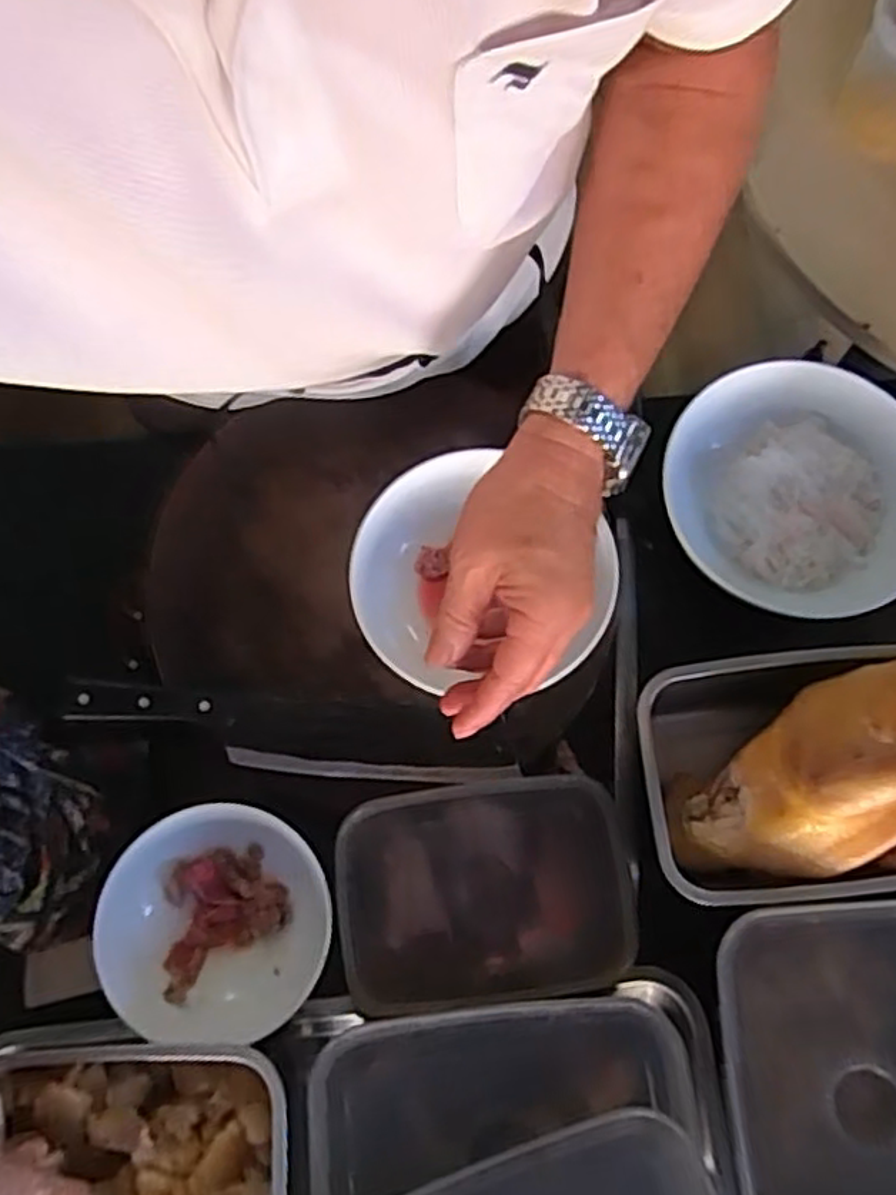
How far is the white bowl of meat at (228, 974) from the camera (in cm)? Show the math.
Endpoints: (213, 803), (213, 1048)
Physical span ≈ 16.2 cm
Apparent span = 1048 - 803 = 245 px
Focal length ≈ 850 px
Distance from the camera = focal length · physical span / apparent span = 850 · 16.2 / 245 = 56.2 cm
